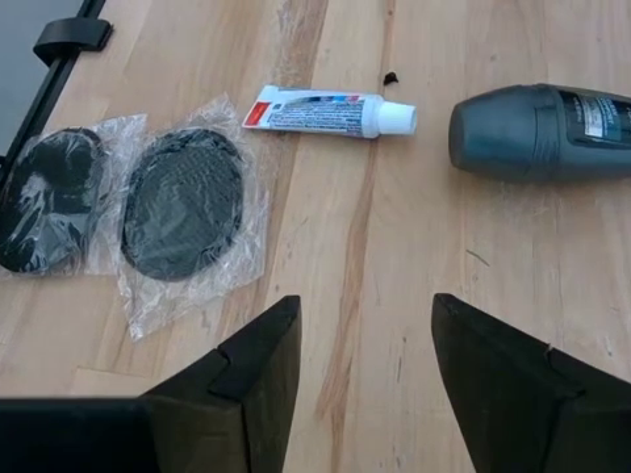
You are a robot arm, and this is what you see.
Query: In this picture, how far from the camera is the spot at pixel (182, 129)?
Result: 27.1 cm.
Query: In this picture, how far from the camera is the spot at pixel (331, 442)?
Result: 18.6 cm.
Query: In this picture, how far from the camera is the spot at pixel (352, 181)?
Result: 23.7 cm.
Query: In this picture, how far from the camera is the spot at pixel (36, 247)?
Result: 24.4 cm.
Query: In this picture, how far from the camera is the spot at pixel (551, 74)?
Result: 24.4 cm.
